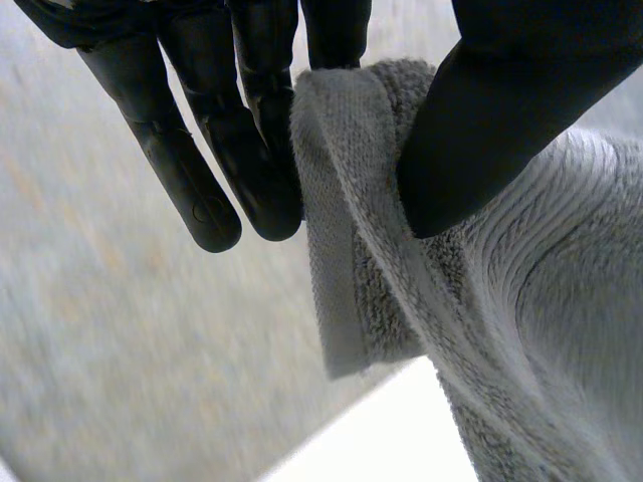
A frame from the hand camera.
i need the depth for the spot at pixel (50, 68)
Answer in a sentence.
The distance from the camera to the spot at pixel (50, 68) is 53.5 cm.
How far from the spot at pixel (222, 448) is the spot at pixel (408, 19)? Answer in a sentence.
Between the spot at pixel (408, 19) and the spot at pixel (222, 448), the distance is 80.2 cm.
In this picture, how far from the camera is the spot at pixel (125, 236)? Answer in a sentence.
Relative to the camera, the spot at pixel (125, 236) sits at a depth of 58.5 cm.
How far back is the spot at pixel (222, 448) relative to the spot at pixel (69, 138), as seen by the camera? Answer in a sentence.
The difference in camera distance, the spot at pixel (222, 448) minus the spot at pixel (69, 138), is 10.0 cm.
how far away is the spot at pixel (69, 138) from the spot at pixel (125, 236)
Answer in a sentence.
Between the spot at pixel (125, 236) and the spot at pixel (69, 138), the distance is 15.6 cm.
